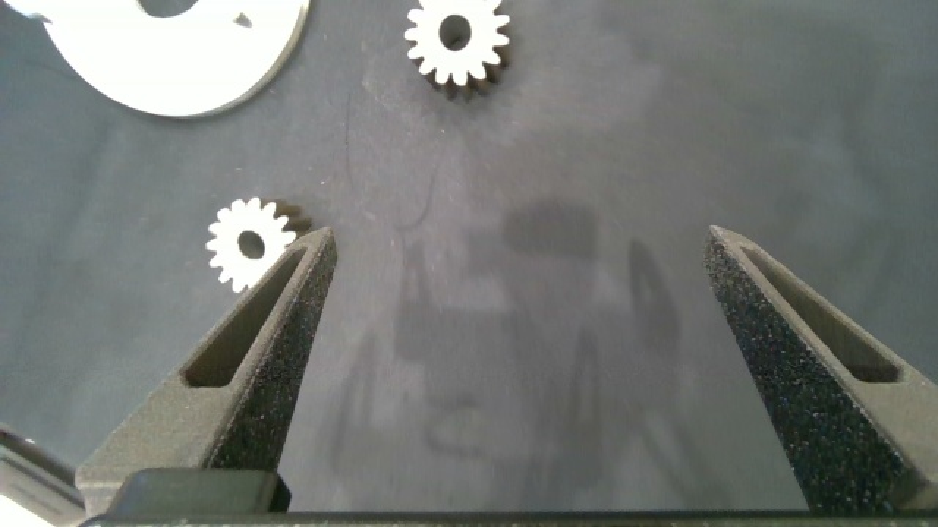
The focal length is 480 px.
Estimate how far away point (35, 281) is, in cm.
25.7
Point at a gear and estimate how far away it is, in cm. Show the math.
Location: (455, 35)
Edges: (414, 43), (506, 43)
Span in the image = 506 − 414 = 92 px
Actual span ≈ 4.1 cm
Distance from the camera = focal length × actual span ÷ span in the image = 480 × 4.1 ÷ 92 = 21.4 cm
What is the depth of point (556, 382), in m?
0.231
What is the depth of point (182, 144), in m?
0.239
